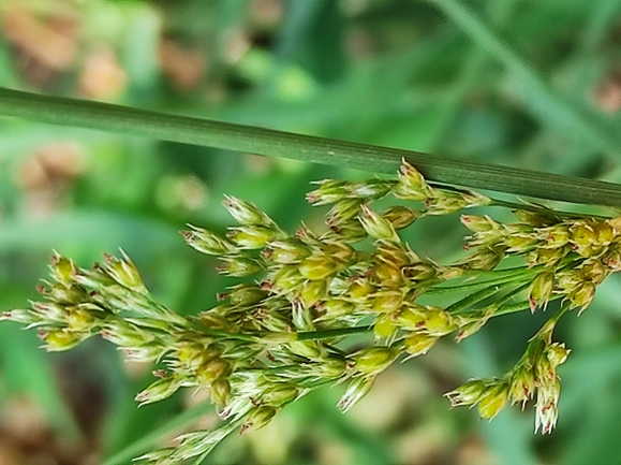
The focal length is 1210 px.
the camera and the plant stem at pixel 482,282 less than 3.5 cm apart? True or false?
false

Depth of the green seed capsule at pixel 374,359 from the viewer? [centimetres]
6.7 cm

Please tell me the depth of the spot at 305,344 as seen from the camera. [centimetres]
6.7 cm

Please tell me the depth of the flower bud at pixel 547,406 as seen from the camera. [centimetres]
6.7 cm

How far off is the spot at 327,259 from whoever took this picture? [centimetres]
6.7 cm

